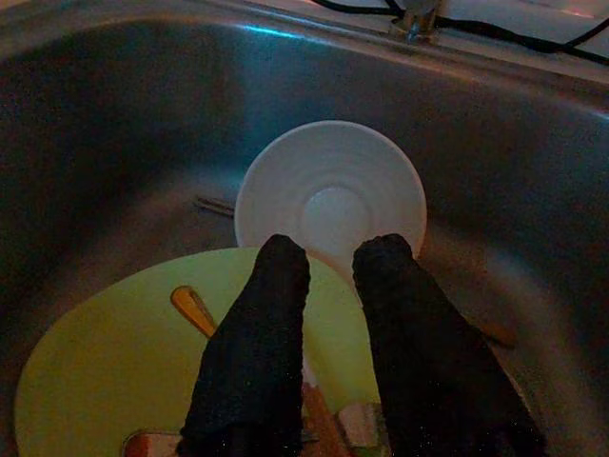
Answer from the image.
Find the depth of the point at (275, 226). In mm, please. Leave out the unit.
356
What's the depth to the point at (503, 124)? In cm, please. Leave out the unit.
33.5
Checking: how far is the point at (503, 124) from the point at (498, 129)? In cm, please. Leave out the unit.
0.6
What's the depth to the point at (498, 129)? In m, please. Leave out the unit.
0.338
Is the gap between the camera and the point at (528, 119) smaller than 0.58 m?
Yes.
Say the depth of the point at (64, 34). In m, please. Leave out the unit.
0.256
